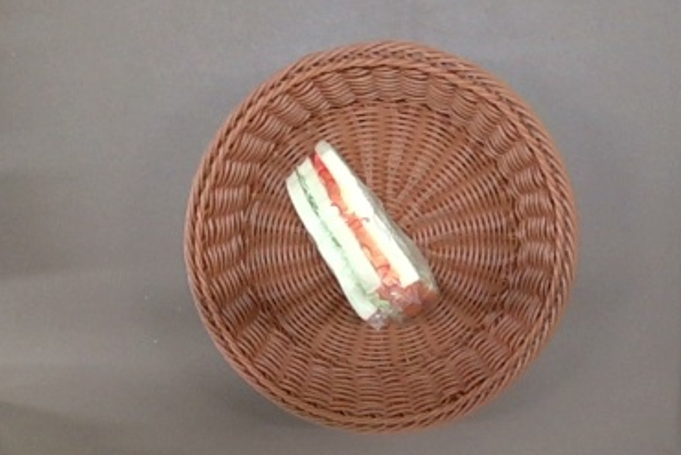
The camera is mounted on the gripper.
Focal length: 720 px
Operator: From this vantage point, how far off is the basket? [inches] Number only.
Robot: 22.0
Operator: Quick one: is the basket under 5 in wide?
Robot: No.
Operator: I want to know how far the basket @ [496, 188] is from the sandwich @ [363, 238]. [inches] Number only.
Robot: 5.4
